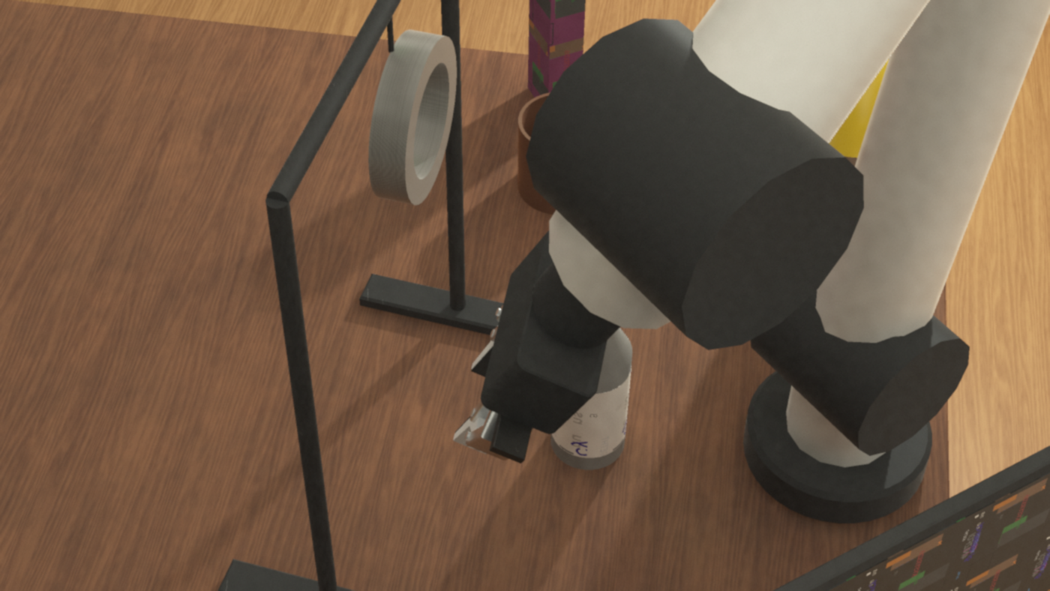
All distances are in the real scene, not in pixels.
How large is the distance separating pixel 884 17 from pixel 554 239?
0.184 metres

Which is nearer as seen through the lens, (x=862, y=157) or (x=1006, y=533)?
(x=1006, y=533)

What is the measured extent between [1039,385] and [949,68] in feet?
4.038

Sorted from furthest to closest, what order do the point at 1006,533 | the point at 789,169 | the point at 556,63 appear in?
the point at 556,63, the point at 1006,533, the point at 789,169

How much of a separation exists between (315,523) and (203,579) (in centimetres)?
15.1

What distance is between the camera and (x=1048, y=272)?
2308mm

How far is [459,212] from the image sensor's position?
1332 mm

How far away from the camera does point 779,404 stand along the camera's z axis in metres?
1.321

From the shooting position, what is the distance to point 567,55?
1547 millimetres

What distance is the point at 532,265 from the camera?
3.007ft

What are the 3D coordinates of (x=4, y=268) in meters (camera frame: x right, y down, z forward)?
(-0.436, -0.023, 1.457)

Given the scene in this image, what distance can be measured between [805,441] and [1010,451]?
35.81 inches

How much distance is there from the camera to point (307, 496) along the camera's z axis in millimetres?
1127

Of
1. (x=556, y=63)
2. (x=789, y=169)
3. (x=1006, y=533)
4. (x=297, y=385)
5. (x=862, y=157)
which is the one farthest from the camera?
(x=556, y=63)

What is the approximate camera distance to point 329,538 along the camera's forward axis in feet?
3.819

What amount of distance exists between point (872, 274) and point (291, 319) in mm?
396

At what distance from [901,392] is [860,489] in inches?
4.18

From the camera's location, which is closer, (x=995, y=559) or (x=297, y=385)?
(x=995, y=559)

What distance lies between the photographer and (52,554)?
1264 mm

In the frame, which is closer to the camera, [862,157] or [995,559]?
[995,559]

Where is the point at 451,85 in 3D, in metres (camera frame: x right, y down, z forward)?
(-0.049, -0.139, 1.148)

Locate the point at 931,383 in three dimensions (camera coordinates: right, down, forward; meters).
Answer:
(0.285, 0.062, 1.216)

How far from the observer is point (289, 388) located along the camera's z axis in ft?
4.500
